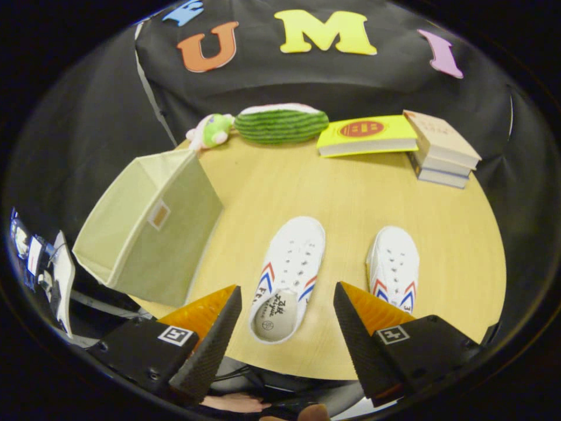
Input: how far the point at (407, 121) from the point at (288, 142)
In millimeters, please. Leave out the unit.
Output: 371
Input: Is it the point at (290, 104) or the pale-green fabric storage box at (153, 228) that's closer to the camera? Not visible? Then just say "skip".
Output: pale-green fabric storage box at (153, 228)
